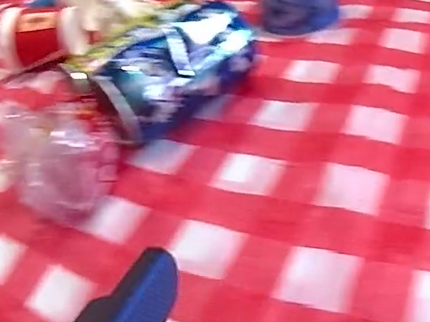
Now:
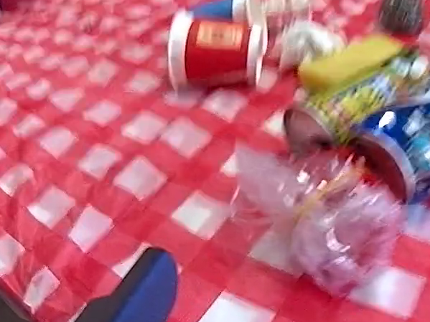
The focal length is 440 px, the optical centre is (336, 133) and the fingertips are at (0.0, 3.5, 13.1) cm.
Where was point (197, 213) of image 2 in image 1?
[0, 173]
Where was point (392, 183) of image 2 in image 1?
[114, 120]
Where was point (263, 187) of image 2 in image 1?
[14, 140]
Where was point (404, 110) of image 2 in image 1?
[131, 52]
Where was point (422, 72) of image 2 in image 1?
[174, 15]
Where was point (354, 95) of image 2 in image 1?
[108, 48]
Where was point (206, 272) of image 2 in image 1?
out of view
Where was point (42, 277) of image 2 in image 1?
out of view
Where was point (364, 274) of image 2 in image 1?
[86, 205]
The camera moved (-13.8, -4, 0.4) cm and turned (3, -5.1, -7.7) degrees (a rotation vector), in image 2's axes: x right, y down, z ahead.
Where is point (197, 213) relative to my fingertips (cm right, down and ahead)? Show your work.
Same point in image 1: (0, 173)
Lens distortion: too large to triangulate
Depth by eye ≈ 26.8 cm
Right of the camera ≈ -8.9 cm
Down from the camera ≈ 5.1 cm
From the fingertips = (right, down, depth) - fingertips = (-8.9, 5.1, 26.8) - (0.0, 3.5, 13.1) = (-8.9, 1.6, 13.7) cm
Between the fingers? no
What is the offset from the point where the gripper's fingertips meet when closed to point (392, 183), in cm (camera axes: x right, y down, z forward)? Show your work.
Same point in image 1: (114, 120)
Lens distortion: too large to triangulate
Depth by eye ≈ 24.2 cm
Right of the camera = (x - centre x) · depth / focal length = (392 - 336) · 24.2 / 440 = 3.1 cm
Down from the camera = (y - centre y) · depth / focal length = (183 - 133) · 24.2 / 440 = 2.8 cm
From the fingertips = (right, down, depth) - fingertips = (3.1, 2.8, 24.2) - (0.0, 3.5, 13.1) = (3.1, -0.7, 11.1) cm
Between the fingers? no
